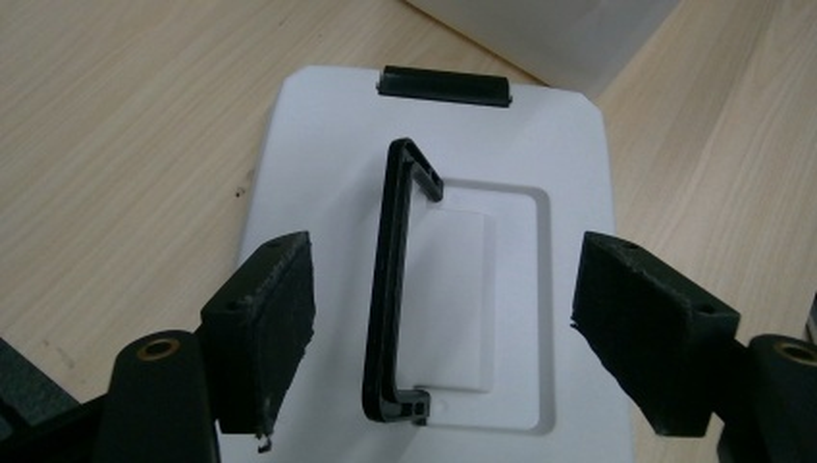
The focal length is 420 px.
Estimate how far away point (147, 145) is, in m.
0.233
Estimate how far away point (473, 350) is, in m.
0.180
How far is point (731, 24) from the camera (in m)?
0.282
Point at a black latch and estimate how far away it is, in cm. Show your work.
Pixel: (444, 85)
Opposite edges: (381, 80), (509, 92)
Size in the image = sqrt((509 - 381)**2 + (92 - 80)**2) = 129 px
Physical size ~ 6.8 cm
Depth = focal length * physical size / size in the image = 420 * 6.8 / 129 = 22.1 cm
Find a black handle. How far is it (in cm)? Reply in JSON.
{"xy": [390, 290], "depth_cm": 14.6}
